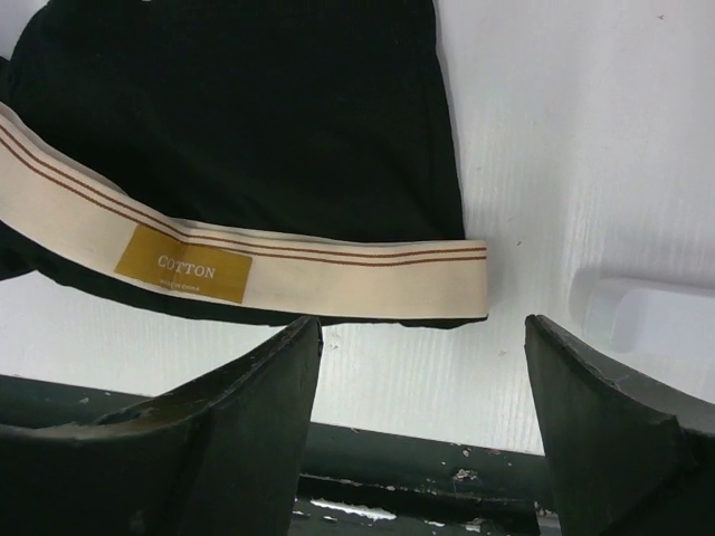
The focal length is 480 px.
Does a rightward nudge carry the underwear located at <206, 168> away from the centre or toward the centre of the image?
Toward the centre.

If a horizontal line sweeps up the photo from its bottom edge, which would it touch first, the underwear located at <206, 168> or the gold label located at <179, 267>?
The gold label.

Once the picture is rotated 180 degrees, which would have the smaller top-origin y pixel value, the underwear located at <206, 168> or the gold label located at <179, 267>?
The gold label.

